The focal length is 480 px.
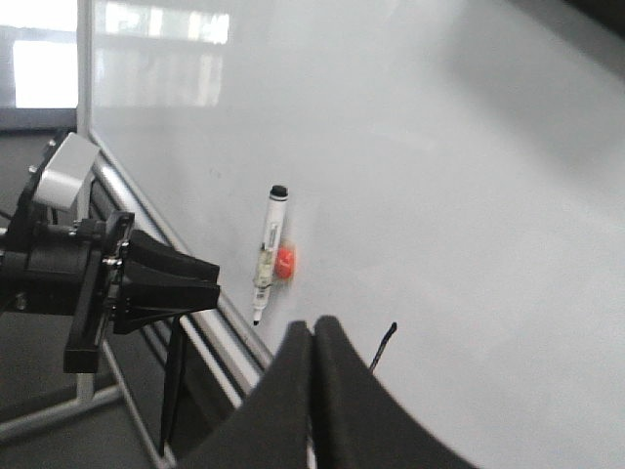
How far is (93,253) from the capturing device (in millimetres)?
322

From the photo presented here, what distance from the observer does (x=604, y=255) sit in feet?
0.706

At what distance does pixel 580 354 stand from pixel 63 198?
298 mm

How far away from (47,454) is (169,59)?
1.120 m

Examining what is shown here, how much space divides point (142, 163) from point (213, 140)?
22.5 cm

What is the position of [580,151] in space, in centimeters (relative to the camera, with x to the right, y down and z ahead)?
(11.9, -3.3, 21.7)

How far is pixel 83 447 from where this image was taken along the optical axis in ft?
4.055

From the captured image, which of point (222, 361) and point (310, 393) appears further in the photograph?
point (222, 361)

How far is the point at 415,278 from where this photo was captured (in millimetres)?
305

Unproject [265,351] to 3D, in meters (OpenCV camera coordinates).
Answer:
(-0.051, 0.125, 0.473)

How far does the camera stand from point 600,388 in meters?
0.224

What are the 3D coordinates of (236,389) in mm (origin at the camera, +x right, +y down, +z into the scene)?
(-90, 187, 545)

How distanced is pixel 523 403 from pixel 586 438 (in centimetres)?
3.2

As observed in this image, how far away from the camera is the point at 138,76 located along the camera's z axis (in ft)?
2.096

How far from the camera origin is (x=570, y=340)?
232 mm

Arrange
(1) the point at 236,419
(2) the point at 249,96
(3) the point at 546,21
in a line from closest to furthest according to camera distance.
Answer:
(1) the point at 236,419
(3) the point at 546,21
(2) the point at 249,96

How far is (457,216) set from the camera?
0.273 m

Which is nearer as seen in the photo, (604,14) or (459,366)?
(604,14)

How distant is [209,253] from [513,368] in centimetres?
36.7

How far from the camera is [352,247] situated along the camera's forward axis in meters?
0.349

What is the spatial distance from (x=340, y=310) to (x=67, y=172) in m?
0.211

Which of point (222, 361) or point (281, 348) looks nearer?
point (281, 348)

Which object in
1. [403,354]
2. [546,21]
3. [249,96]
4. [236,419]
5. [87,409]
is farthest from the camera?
[87,409]
